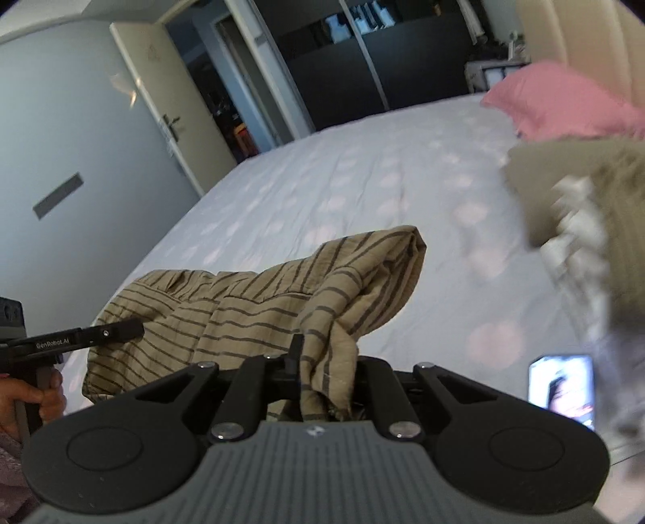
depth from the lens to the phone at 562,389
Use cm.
21.9 centimeters
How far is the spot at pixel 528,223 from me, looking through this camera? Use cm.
35.3 centimeters
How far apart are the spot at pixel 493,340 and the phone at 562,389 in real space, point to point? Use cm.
11.9 centimeters
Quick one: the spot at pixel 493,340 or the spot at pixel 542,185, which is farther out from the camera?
the spot at pixel 542,185
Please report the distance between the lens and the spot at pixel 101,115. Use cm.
152.2 centimeters
